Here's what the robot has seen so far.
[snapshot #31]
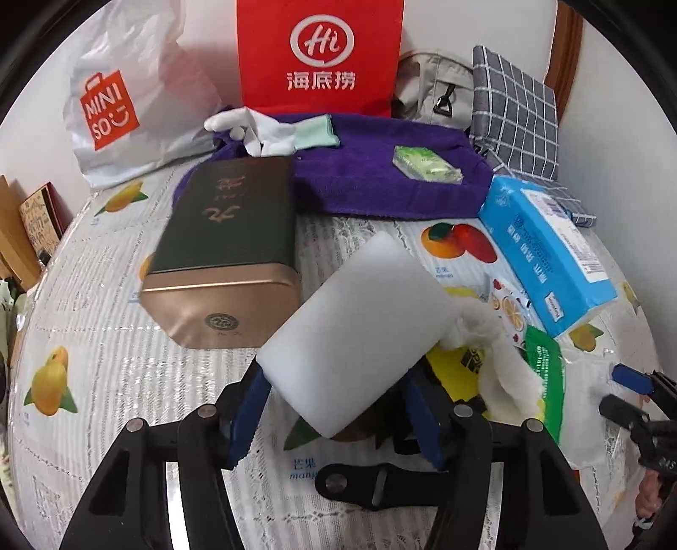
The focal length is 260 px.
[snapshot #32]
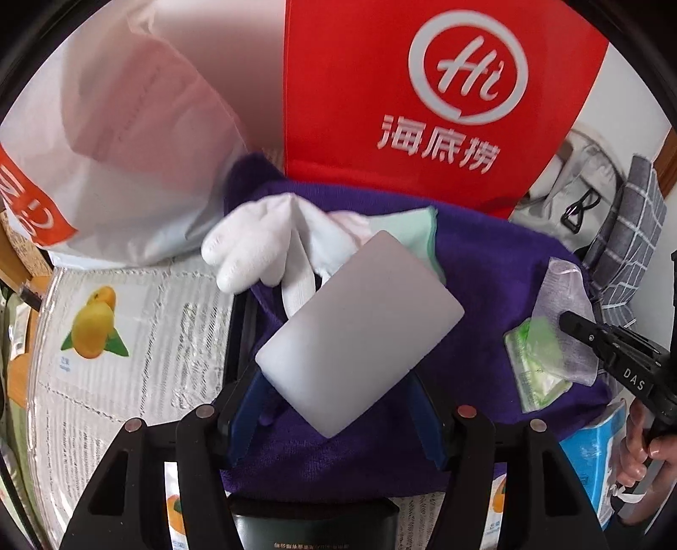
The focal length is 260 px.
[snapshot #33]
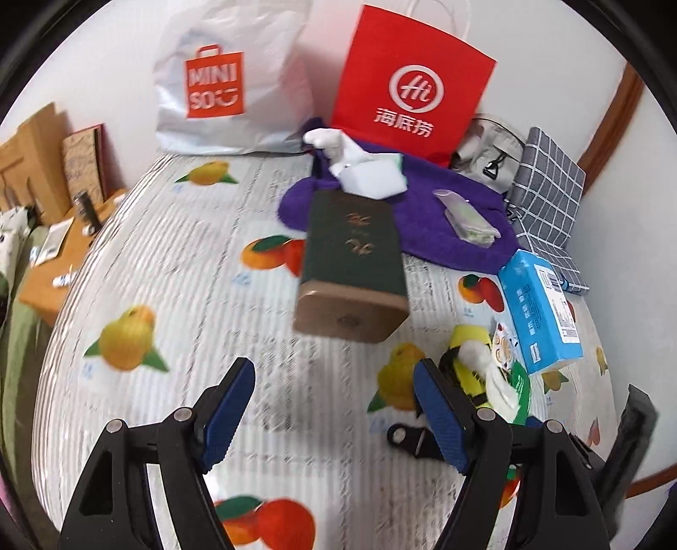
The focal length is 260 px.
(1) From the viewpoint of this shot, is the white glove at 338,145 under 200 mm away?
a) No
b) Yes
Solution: a)
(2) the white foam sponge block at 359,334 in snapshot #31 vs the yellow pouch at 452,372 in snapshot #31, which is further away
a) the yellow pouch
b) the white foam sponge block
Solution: a)
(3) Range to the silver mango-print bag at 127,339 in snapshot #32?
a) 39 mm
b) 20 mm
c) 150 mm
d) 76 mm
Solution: c)
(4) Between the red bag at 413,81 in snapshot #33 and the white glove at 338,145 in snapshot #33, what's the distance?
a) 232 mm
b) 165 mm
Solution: b)
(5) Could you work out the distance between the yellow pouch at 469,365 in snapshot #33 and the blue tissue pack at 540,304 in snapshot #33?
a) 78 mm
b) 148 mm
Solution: b)
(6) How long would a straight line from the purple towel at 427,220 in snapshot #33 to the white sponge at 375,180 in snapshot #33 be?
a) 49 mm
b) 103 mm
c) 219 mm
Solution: b)
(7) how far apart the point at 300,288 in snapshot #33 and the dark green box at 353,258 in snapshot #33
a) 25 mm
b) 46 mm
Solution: b)
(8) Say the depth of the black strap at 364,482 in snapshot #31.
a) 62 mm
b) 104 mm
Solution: b)
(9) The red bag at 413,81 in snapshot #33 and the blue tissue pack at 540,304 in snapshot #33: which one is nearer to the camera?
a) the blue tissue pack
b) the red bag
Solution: a)
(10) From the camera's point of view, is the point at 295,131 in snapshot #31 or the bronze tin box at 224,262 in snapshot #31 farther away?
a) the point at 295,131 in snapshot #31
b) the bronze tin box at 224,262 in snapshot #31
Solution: a)
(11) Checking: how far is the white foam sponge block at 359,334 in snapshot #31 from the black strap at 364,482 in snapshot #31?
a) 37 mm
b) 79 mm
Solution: b)
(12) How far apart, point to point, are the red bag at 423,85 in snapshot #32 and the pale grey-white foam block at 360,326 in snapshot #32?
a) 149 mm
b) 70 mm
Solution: a)
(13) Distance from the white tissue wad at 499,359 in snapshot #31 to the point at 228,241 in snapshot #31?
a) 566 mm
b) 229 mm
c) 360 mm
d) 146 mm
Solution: d)
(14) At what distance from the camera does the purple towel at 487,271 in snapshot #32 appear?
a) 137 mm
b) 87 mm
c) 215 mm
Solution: c)
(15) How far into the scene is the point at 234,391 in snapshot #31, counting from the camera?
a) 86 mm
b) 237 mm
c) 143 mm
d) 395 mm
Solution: a)
